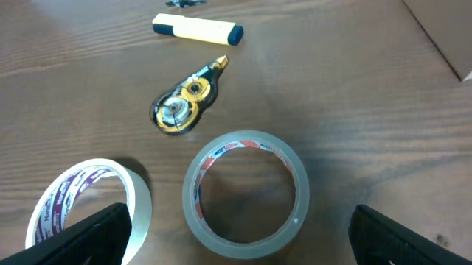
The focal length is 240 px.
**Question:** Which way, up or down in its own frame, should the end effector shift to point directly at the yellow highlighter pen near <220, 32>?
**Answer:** up

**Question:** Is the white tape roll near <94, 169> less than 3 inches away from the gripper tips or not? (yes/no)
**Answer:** no

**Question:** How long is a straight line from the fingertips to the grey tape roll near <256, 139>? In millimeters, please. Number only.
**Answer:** 102

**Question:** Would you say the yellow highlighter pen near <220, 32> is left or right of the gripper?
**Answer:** left

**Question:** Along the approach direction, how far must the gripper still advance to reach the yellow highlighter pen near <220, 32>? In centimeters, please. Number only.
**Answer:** 21.2

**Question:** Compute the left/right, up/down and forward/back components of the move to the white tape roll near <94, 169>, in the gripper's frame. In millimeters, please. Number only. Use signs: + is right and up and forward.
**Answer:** -123, -46, 99

